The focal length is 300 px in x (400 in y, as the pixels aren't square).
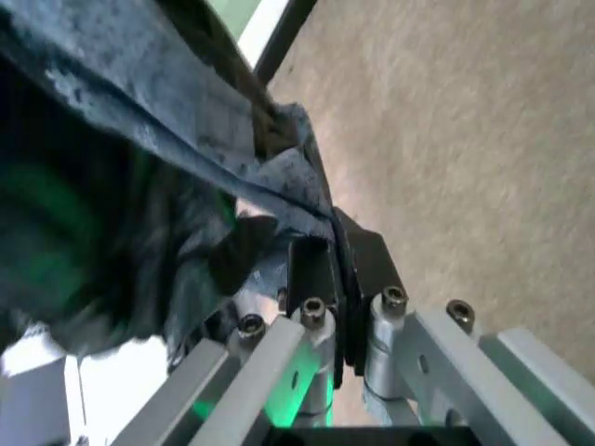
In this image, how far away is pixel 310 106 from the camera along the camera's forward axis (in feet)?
1.93

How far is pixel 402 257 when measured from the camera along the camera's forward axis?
46.0 cm

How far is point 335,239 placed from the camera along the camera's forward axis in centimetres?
12.8

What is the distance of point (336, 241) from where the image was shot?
127 millimetres
